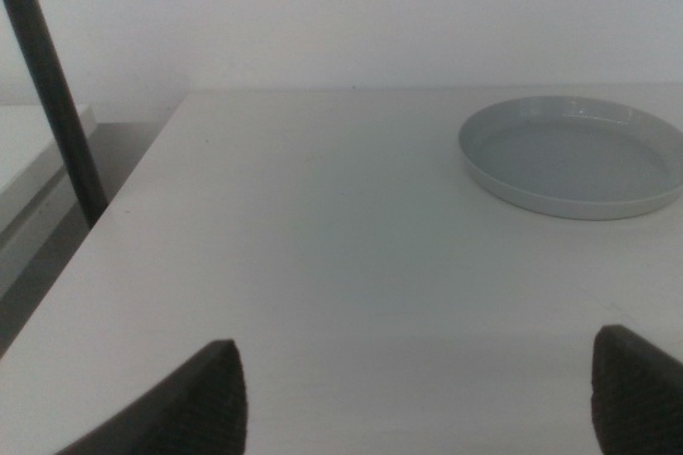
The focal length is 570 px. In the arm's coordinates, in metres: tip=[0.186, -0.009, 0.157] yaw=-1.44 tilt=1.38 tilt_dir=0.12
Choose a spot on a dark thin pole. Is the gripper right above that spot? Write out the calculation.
Dark thin pole: pixel (57, 114)
Going straight down, the gripper lands: below the picture
Error right in the picture ≈ -0.240 m
Error up in the picture ≈ 0.300 m
Picture right, in the arm's axes = (cos(yaw), sin(yaw)) = (cos(-1.44), sin(-1.44)) = (0.130, -0.991)
Picture up, in the arm's axes = (-sin(yaw), cos(yaw)) = (0.991, 0.130)
Move = error right × picture right + error up × picture up = -0.240 × (0.130, -0.991) + 0.300 × (0.991, 0.130) = (0.266, 0.277) m
Target = tip + move = (0.186, -0.009) + (0.266, 0.277) = (0.452, 0.268) m
Length of the move = √(0.266² + 0.277²) = 0.384 m
Lined up (within 0.02 m)? 0.384 ≥ 0.02, so no
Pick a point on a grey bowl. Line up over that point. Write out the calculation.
Grey bowl: pixel (578, 154)
Going straight down, the gripper lands: below the picture
Error right in the picture ≈ 0.150 m
Error up in the picture ≈ 0.358 m
Picture right, in the arm's axes = (cos(yaw), sin(yaw)) = (cos(-1.44), sin(-1.44)) = (0.130, -0.991)
Picture up, in the arm's axes = (-sin(yaw), cos(yaw)) = (0.991, 0.130)
Move = error right × picture right + error up × picture up = 0.150 × (0.130, -0.991) + 0.358 × (0.991, 0.130) = (0.374, -0.102) m
Target = tip + move = (0.186, -0.009) + (0.374, -0.102) = (0.560, -0.111) m
Length of the move = √(0.374² + (-0.102)²) = 0.388 m
Lined up to begin with (within 0.02 m)? 0.388 ≥ 0.02, so no
